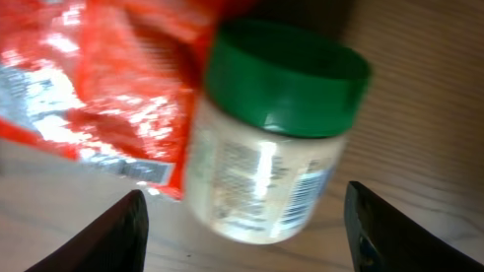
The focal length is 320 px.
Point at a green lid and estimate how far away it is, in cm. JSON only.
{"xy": [288, 79], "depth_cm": 10.9}
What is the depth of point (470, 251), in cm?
27.1
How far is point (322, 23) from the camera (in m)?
0.162
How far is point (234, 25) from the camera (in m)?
0.133
